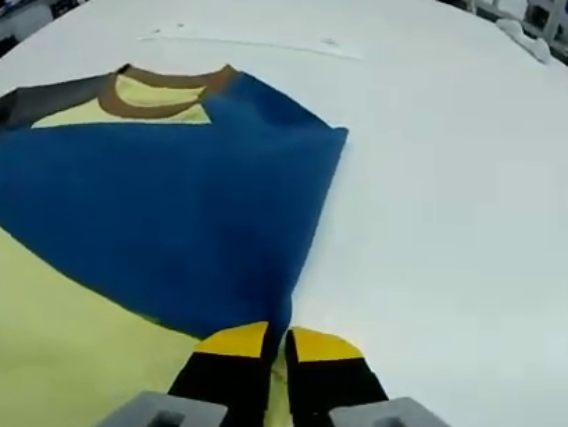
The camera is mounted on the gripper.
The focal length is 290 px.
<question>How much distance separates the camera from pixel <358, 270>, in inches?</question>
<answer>About 5.6 in from the camera.</answer>
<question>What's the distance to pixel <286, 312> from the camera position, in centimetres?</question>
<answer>Somewhere near 12.0 cm.</answer>
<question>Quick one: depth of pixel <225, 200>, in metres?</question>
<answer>Approximately 0.150 m.</answer>
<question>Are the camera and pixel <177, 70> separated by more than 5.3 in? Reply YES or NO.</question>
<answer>YES</answer>
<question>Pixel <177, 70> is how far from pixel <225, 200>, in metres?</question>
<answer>0.179 m</answer>
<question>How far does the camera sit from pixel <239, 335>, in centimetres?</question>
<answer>9.5 cm or so.</answer>
